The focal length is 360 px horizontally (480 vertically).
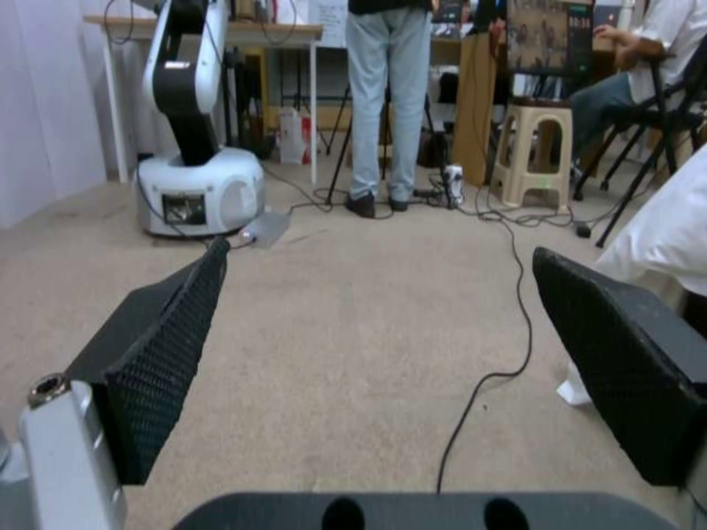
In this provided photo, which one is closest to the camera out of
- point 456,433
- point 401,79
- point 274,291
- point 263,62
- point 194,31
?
point 456,433

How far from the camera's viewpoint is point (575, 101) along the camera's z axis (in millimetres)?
2220

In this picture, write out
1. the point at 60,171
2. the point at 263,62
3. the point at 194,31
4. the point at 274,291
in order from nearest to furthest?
the point at 274,291 < the point at 194,31 < the point at 60,171 < the point at 263,62

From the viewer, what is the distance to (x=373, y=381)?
877mm

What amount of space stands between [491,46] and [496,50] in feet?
0.148

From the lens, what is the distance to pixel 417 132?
1.869 m

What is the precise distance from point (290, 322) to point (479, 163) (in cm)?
182.8

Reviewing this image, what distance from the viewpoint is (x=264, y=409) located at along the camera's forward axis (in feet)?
2.616

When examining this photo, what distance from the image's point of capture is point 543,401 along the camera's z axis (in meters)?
0.829

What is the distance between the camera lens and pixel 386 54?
1.736 metres

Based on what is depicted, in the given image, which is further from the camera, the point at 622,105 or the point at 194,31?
the point at 622,105

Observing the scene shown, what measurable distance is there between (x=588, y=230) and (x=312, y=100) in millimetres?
1643

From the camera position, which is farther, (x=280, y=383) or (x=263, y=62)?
(x=263, y=62)

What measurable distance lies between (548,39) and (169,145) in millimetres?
2585

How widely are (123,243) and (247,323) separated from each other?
82.9 cm

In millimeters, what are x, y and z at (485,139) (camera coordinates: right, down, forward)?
(861, -642, 2382)

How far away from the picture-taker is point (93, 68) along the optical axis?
2.169 m

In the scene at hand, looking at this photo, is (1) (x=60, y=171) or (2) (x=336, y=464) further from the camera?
(1) (x=60, y=171)

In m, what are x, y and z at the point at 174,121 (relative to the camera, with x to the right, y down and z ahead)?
(-0.761, -0.466, 1.513)

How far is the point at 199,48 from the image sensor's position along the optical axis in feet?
4.706

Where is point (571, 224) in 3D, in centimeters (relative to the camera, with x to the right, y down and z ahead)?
(113.0, -17.4, 188.4)

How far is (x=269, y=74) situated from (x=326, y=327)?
368.9 centimetres

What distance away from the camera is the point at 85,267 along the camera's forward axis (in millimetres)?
1321
